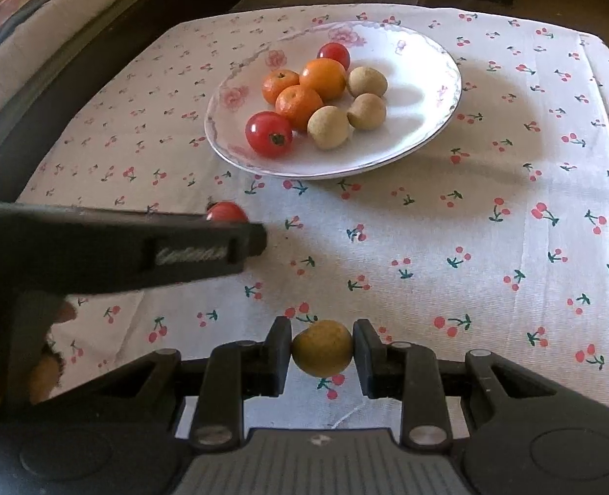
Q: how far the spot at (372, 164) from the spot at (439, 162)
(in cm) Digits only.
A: 6.1
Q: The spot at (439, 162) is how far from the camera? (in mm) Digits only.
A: 218
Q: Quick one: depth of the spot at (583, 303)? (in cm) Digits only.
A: 15.2
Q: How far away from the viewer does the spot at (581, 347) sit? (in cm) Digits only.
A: 14.3
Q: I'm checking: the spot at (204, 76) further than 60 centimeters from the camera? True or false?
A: false
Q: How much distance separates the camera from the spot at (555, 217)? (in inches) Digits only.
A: 7.1
